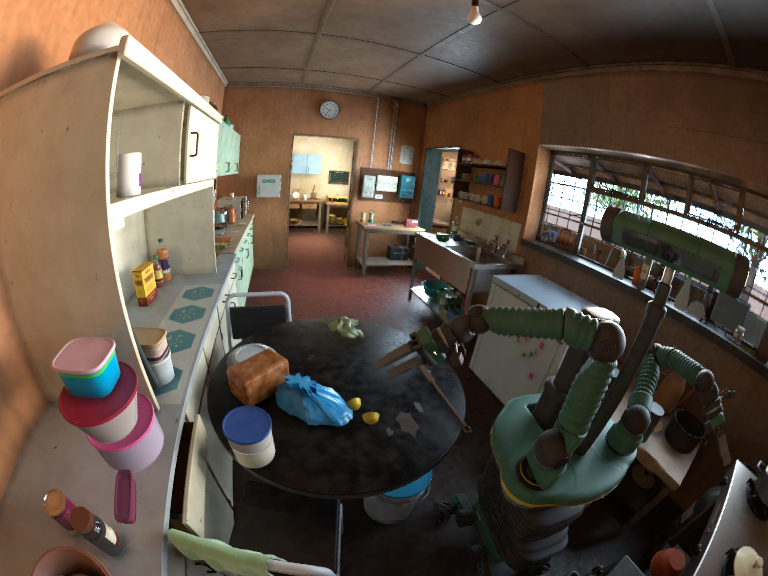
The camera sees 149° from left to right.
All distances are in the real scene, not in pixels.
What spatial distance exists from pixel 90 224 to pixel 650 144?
2.792 m

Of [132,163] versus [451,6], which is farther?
[451,6]

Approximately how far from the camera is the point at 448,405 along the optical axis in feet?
3.410

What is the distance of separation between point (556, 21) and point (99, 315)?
2.641m

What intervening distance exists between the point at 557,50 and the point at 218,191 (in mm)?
4324

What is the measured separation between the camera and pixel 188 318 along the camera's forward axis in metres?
1.178

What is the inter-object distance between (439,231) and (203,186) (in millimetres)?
4584

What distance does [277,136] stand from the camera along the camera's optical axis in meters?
3.632

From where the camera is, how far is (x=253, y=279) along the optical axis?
3893mm

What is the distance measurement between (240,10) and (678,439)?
12.724ft

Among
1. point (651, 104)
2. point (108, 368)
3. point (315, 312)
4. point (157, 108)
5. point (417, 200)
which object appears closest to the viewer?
point (108, 368)

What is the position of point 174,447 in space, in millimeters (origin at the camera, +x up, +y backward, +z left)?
(-428, -573, 563)

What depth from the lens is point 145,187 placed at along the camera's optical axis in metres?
0.903

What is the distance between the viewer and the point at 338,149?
6879 mm

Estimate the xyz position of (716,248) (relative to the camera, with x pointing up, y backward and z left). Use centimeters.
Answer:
(8.0, -31.9, -67.5)

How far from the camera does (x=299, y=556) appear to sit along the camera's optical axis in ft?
2.100

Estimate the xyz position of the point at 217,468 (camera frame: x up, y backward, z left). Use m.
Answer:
(-0.785, -0.977, 0.724)

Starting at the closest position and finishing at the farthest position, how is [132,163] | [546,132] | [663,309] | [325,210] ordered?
[663,309] < [132,163] < [546,132] < [325,210]

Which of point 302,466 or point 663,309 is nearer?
point 663,309

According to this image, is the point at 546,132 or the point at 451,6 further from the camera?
the point at 546,132

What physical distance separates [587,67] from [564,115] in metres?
0.516

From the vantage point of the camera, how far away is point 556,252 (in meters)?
2.235

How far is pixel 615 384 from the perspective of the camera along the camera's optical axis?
593 millimetres
